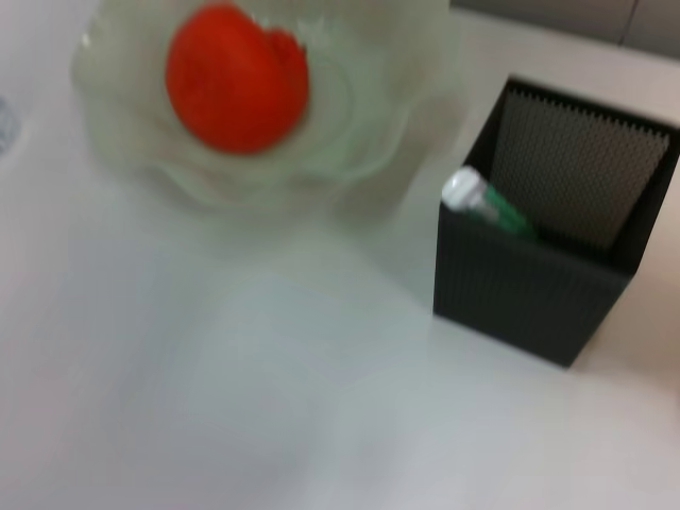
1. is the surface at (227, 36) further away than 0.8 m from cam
no
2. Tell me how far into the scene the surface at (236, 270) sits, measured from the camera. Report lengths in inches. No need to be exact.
14 in
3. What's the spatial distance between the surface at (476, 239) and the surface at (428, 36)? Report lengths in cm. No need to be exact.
17 cm
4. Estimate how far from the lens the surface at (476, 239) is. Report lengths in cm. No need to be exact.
24 cm
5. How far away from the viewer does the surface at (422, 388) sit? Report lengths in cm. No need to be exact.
32 cm
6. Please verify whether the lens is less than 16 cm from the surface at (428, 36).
no
